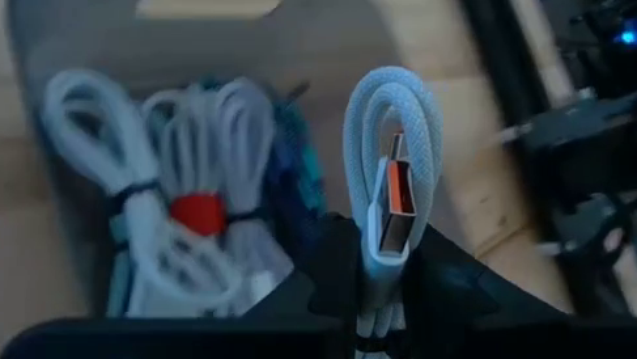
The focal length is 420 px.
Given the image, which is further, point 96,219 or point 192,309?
point 96,219

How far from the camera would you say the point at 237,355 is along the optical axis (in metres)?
0.035

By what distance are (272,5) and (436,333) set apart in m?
0.238

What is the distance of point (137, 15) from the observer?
0.210m

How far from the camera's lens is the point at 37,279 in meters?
0.165

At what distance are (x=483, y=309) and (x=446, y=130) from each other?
29.3 cm

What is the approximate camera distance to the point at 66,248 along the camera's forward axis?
0.172 metres

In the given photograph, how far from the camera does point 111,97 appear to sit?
16.3cm

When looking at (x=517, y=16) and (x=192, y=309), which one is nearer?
(x=192, y=309)

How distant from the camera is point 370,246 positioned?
0.278 ft

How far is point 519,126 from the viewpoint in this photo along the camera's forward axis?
36.8cm

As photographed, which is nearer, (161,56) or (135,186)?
(135,186)

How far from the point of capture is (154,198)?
0.162m

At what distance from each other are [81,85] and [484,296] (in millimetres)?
160

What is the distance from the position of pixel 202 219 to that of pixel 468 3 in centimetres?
34.9

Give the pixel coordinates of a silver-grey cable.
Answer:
[387,186]

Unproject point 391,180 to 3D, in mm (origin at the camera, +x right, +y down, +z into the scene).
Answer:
(15, 0, 86)

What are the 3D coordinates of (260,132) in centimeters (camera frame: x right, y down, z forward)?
(-2.6, -2.1, 19.4)
